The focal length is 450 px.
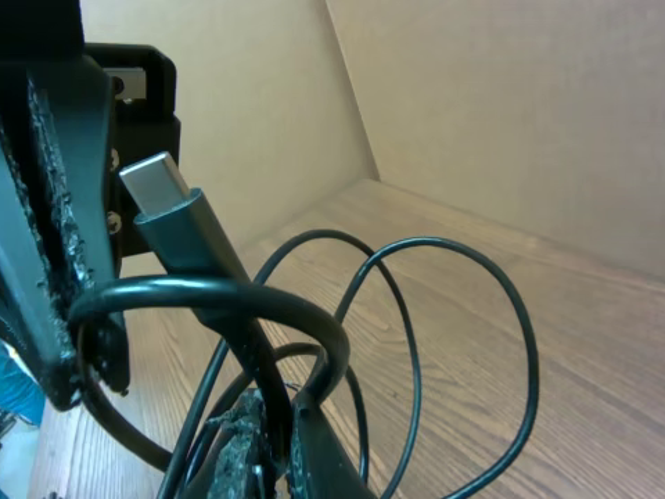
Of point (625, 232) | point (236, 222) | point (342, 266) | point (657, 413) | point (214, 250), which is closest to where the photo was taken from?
point (214, 250)

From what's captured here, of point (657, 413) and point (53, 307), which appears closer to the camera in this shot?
point (53, 307)

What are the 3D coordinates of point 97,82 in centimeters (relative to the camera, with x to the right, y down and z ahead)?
(-6.0, -4.3, 10.9)

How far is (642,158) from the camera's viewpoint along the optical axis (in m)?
0.48

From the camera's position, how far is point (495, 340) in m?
0.55

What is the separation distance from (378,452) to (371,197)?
606 millimetres

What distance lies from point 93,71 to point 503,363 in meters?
0.50

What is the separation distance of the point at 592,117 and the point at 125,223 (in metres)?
0.52

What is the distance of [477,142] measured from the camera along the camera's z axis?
2.239 ft

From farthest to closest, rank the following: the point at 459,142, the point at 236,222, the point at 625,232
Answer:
1. the point at 236,222
2. the point at 459,142
3. the point at 625,232

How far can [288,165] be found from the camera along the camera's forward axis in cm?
96.4

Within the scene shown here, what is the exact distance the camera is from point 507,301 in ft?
1.94

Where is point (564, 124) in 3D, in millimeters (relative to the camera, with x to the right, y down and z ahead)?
(264, -144, 539)

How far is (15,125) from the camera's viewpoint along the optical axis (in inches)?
3.95

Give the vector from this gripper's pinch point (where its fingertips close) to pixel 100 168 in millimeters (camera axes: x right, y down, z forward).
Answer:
(-42, -52, 0)

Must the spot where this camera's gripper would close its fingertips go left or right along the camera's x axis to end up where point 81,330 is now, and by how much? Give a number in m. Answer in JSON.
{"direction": "left", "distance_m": 0.034}

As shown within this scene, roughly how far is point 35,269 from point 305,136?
2.979ft

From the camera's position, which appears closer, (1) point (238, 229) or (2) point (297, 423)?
(2) point (297, 423)

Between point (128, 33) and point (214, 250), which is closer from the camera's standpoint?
point (214, 250)

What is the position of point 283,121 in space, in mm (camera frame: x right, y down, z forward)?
(-103, -263, 916)

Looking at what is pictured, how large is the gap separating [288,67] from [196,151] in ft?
0.81

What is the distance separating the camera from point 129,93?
139 mm

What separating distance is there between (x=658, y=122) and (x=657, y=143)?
2.2 centimetres

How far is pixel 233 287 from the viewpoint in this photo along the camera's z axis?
67mm

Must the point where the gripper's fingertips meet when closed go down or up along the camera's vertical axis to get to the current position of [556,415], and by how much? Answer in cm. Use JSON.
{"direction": "down", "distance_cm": 12.2}

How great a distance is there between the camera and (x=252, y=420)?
0.07m

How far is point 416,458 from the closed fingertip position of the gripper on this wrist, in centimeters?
40.8
